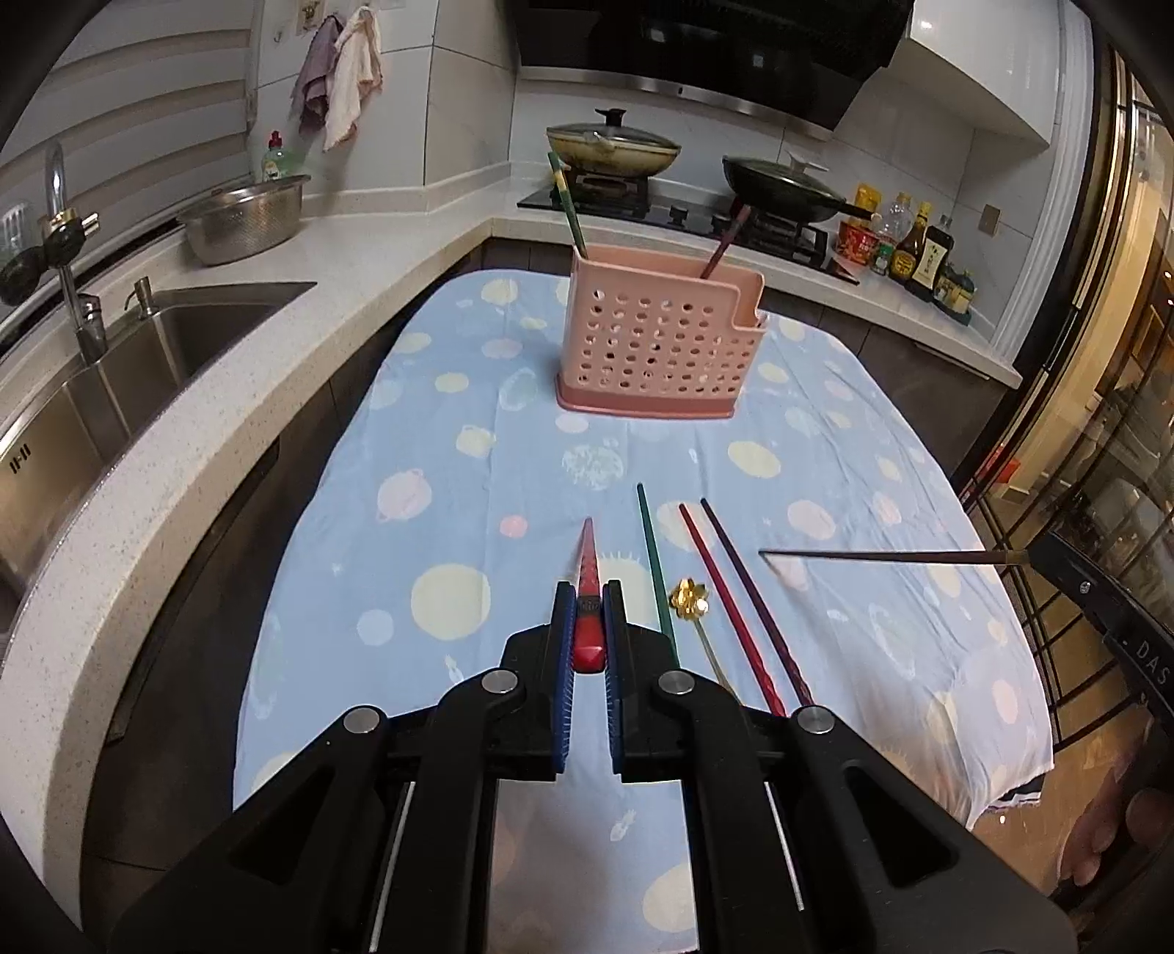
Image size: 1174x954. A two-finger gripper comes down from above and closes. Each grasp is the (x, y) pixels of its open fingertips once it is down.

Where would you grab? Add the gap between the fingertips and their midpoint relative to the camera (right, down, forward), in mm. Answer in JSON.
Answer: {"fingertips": [[645, 599], [728, 599]], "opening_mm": 59, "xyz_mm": [66, 82, 287]}

